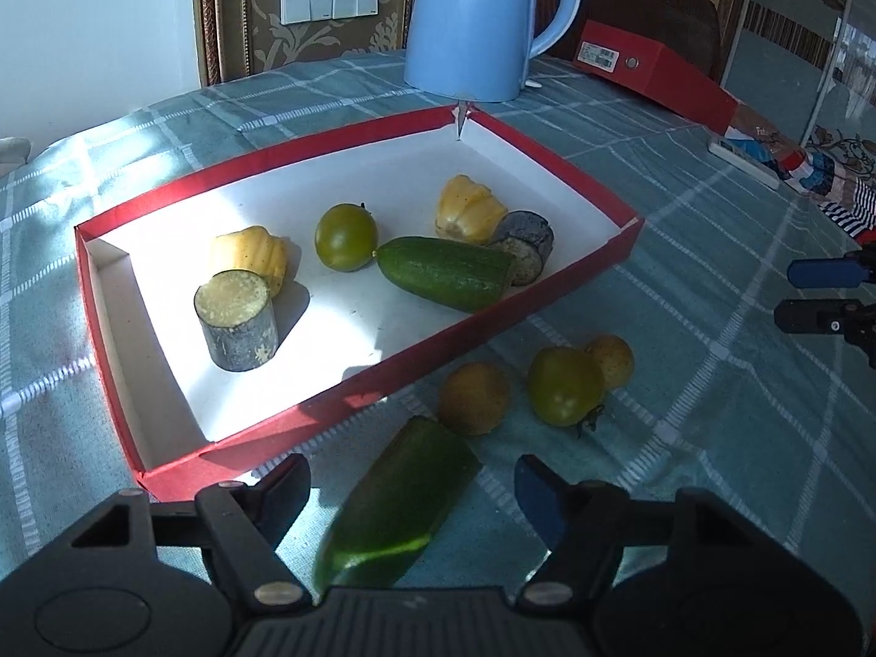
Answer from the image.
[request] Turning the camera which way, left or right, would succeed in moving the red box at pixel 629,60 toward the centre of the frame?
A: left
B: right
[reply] B
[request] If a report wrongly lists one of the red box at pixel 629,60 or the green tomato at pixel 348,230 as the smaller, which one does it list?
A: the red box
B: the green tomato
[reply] A
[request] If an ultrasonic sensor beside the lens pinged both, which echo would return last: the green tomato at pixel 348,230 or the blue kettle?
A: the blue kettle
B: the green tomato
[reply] A
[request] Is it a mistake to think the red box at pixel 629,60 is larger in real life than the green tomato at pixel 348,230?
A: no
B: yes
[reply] A
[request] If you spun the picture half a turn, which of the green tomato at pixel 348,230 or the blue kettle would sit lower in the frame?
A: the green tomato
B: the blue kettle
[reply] B
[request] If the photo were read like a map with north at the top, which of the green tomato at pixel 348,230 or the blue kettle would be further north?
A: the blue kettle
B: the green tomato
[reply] A
